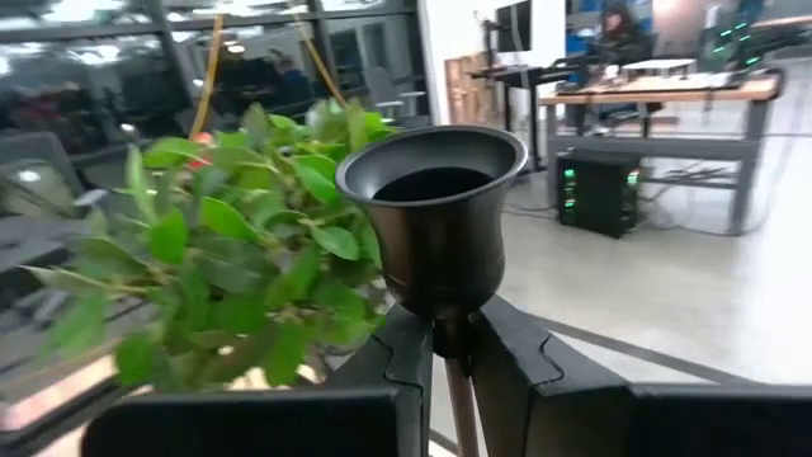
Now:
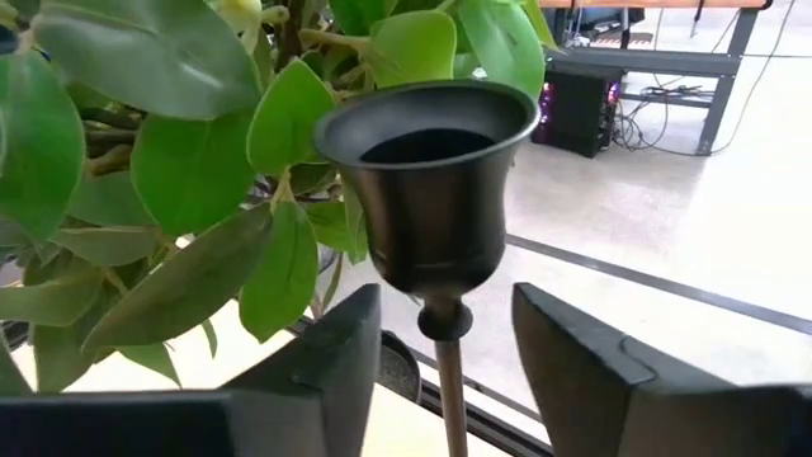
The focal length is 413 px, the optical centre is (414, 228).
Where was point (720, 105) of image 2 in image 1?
[744, 187]
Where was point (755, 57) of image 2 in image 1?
[778, 137]
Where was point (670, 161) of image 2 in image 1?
[701, 241]
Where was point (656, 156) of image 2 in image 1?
[686, 237]
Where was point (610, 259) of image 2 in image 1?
[642, 343]
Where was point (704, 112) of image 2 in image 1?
[730, 193]
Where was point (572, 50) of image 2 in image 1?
[591, 140]
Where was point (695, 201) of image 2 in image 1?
[730, 281]
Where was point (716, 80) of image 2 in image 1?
[735, 164]
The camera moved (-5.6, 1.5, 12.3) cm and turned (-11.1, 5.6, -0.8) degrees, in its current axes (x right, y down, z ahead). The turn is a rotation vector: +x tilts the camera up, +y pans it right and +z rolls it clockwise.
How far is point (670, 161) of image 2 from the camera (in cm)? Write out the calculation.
Same point in image 1: (701, 241)
Lens distortion: small
Corrected for the turn = (701, 241) rotated by (11.1, -5.6, 0.8) degrees = (648, 166)
Disparity in x = 648 - 670 = -22 px
Pixels from centre = 648 - 414 = 234 px
Depth = (focal length * move right - pixels from centre * move ahead) / disparity = (413 * (-5.6) - 234 * 12.3) / (-22) = (-2312.8 - 2878.2) / (-22) = -5191 / (-22) = 236.0 cm
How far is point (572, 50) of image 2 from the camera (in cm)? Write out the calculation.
Same point in image 1: (591, 140)
Lens distortion: small
Corrected for the turn = (591, 140) rotated by (11.1, -5.6, 0.8) degrees = (556, 59)
Disparity in x = 556 - 572 = -16 px
Pixels from centre = 556 - 414 = 142 px
Depth = (focal length * move right - pixels from centre * move ahead) / disparity = (413 * (-5.6) - 142 * 12.3) / (-16) = (-2312.8 - 1746.6) / (-16) = -4059.4 / (-16) = 253.7 cm
